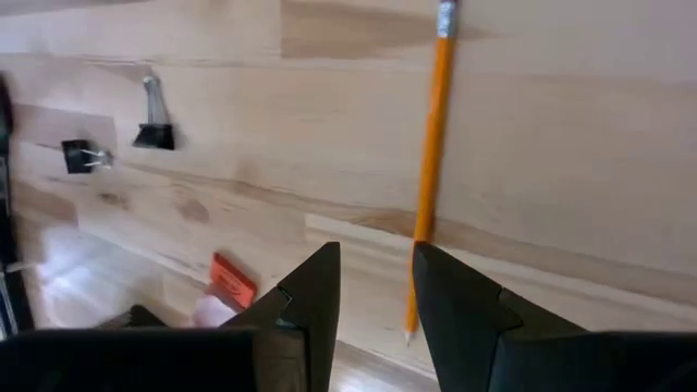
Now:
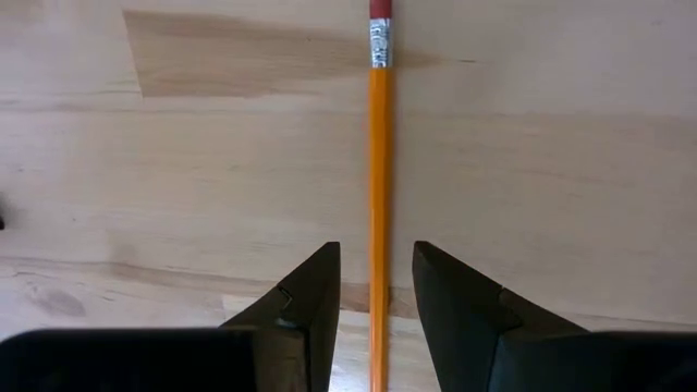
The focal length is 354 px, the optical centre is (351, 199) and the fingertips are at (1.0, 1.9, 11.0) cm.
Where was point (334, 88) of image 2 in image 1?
[412, 54]
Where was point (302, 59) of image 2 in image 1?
[392, 32]
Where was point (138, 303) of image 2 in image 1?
[247, 215]
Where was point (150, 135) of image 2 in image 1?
[281, 85]
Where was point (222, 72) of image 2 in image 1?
[338, 41]
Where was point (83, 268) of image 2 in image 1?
[215, 183]
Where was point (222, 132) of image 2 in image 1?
[331, 85]
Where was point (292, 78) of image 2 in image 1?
[384, 46]
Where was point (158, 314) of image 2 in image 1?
[259, 226]
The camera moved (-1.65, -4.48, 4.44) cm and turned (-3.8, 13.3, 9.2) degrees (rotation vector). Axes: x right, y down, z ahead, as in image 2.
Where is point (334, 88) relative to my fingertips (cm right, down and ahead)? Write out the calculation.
In image 1: (412, 54)
Lens distortion: small
With the camera's turn undone = (412, 54) rotated by (3.8, -13.3, -9.2) degrees = (304, 25)
Disparity in y = 25 − 88 = -63 px
Pixels from centre = 25 − 199 = -174 px
Depth = (focal length × move down − pixels from centre × move ahead) ÷ disparity = (354 × (-4.48) − (-174) × 4.44) ÷ (-63) = (-1585.92 − (-772.56)) ÷ (-63) = -813.36 ÷ (-63) = 12.9 cm
Right of the camera = (x − centre x) × depth ÷ focal length = (334 − 351) × 12.9 ÷ 354 = -0.6 cm
Down from the camera = (y − centre y) × depth ÷ focal length = (88 − 199) × 12.9 ÷ 354 = -4.0 cm
Offset = (right, down, depth) − fingertips = (-0.6, -4.0, 12.9) − (1.0, 1.9, 11.0) = (-1.6, -5.9, 1.9) cm
Is that point where the fingertips would close? no
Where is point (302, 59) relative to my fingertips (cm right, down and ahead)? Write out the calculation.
In image 1: (392, 32)
Lens distortion: small
With the camera's turn undone = (392, 32) rotated by (3.8, -13.3, -9.2) degrees = (279, 3)
Disparity in y = 3 − 59 = -56 px
Pixels from centre = 3 − 199 = -196 px
Depth = (focal length × move down − pixels from centre × move ahead) ÷ disparity = (354 × (-4.48) − (-196) × 4.44) ÷ (-56) = (-1585.92 − (-870.24)) ÷ (-56) = -715.68 ÷ (-56) = 12.8 cm
Right of the camera = (x − centre x) × depth ÷ focal length = (302 − 351) × 12.8 ÷ 354 = -1.8 cm
Down from the camera = (y − centre y) × depth ÷ focal length = (59 − 199) × 12.8 ÷ 354 = -5.1 cm
Offset = (right, down, depth) − fingertips = (-1.8, -5.1, 12.8) − (1.0, 1.9, 11.0) = (-2.8, -7.0, 1.8) cm
Is that point where the fingertips would close? no
